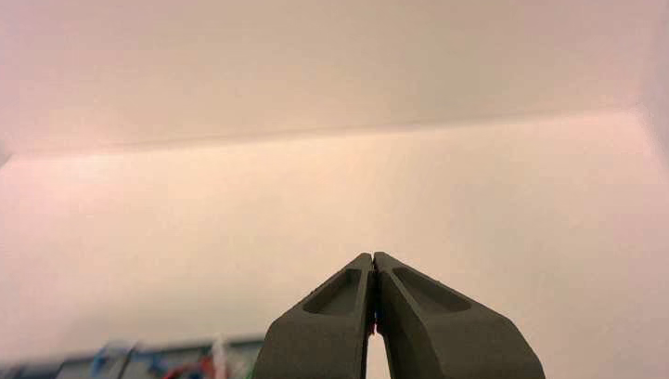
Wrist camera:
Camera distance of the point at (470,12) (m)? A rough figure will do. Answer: 0.48 m
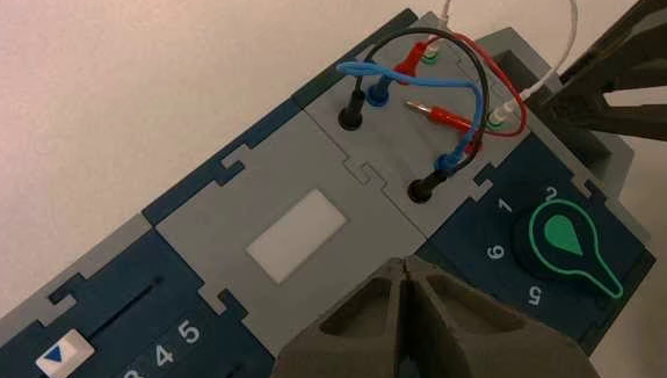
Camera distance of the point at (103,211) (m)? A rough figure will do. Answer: 0.33 m
